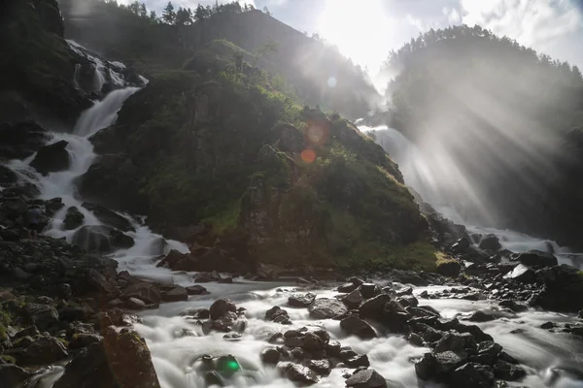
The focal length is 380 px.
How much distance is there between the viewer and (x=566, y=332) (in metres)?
17.3

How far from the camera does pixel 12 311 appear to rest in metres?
13.7

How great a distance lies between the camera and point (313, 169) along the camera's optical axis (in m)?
42.6

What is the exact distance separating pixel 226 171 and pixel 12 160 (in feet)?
85.5

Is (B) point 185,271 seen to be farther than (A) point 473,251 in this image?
No

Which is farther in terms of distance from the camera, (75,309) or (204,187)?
(204,187)

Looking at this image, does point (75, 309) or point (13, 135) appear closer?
point (75, 309)

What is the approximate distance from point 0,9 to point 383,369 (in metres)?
81.6

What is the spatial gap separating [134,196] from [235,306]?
32409 millimetres

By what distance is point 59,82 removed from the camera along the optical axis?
207 feet

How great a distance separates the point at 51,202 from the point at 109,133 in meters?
22.3

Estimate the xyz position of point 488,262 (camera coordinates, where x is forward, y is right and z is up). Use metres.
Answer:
(39.97, 20.58, -7.16)

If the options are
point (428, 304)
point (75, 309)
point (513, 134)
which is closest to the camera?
point (75, 309)

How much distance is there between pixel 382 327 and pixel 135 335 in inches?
428

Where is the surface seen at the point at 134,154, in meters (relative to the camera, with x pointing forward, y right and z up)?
(52.72, -21.64, 5.43)

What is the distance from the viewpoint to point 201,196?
44938mm

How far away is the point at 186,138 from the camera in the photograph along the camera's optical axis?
5216 centimetres

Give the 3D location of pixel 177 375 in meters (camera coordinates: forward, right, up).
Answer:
(11.82, -3.53, -5.63)

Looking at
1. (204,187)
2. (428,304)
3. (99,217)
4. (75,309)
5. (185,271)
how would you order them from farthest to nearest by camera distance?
(204,187) → (99,217) → (185,271) → (428,304) → (75,309)

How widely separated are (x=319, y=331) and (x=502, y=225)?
62.3 m

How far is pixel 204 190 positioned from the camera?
149ft

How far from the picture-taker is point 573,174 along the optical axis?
195ft

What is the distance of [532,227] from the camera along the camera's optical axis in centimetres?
6172
